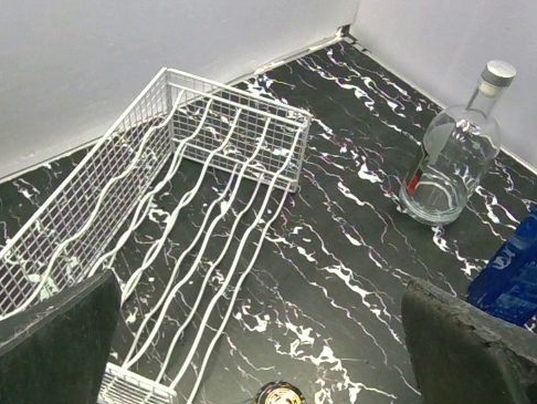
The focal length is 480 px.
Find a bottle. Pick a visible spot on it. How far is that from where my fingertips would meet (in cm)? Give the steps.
Where the fingertips would meet: pixel (256, 284), depth: about 14.9 cm
Bottle: pixel (460, 151), depth: about 58.5 cm
Ahead = object depth - fingertip depth = 58.5 - 14.9 = 43.6 cm
Right of the fingertips: about 24.3 cm
Down from the fingertips: about -11.1 cm
Distance = sqrt(ahead^2 + right^2 + down^2) = sqrt(43.6^2 + 24.3^2 + (-11.1)^2) = 51.1 cm
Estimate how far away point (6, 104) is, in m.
0.63
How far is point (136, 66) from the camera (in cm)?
72.4
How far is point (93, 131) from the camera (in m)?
0.75
